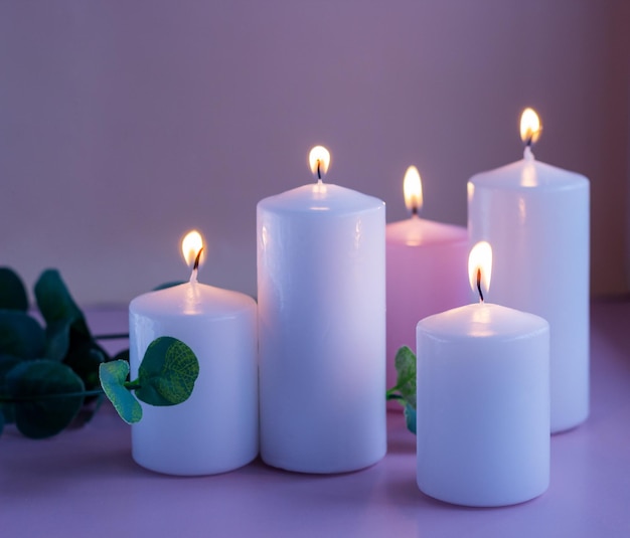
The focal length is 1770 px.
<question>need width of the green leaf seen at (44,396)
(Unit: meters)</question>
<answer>0.042</answer>
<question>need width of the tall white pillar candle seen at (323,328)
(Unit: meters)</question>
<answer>0.065</answer>
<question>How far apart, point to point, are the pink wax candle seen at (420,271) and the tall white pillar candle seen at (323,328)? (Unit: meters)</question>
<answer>0.114</answer>
